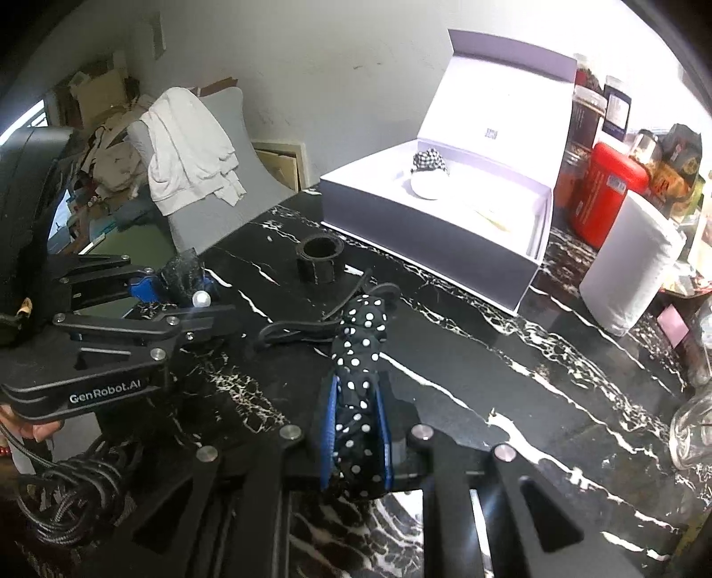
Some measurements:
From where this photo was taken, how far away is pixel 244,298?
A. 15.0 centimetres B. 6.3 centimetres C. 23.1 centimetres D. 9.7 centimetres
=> C
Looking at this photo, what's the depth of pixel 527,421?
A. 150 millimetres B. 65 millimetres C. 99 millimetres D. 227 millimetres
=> A
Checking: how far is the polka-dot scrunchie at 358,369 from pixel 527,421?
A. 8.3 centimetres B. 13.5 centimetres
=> B
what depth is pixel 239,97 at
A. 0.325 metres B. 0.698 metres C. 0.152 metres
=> B
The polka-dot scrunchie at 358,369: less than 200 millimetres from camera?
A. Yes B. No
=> A
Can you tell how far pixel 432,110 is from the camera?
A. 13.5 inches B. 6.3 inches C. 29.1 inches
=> A
